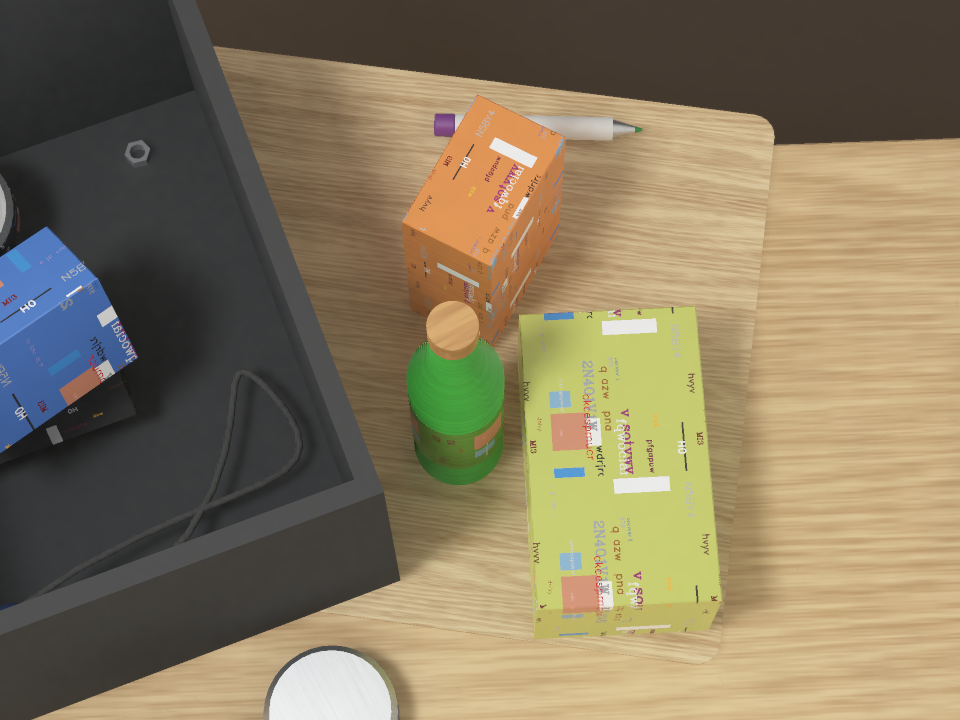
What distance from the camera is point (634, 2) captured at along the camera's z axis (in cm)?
197.2

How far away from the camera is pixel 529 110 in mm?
1480

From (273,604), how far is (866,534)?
39.6cm

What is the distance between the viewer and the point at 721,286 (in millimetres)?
1436

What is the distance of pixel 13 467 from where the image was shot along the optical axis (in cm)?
139.3

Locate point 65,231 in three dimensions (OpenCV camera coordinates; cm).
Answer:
(-28.9, -9.0, 144.8)

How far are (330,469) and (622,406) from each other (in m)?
0.211

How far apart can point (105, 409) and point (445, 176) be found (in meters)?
0.271

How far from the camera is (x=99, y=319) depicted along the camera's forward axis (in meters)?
1.261

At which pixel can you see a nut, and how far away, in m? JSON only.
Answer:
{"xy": [135, 147], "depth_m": 1.464}

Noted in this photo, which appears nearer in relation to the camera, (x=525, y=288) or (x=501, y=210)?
(x=501, y=210)

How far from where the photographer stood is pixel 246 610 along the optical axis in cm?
129.0

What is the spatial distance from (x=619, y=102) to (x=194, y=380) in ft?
1.182

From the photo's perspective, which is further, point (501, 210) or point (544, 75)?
point (544, 75)

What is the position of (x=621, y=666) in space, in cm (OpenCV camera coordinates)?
(9.2, 19.9, 135.3)

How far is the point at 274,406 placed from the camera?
140.6 cm

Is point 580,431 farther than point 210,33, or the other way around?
point 210,33

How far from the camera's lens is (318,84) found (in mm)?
1488
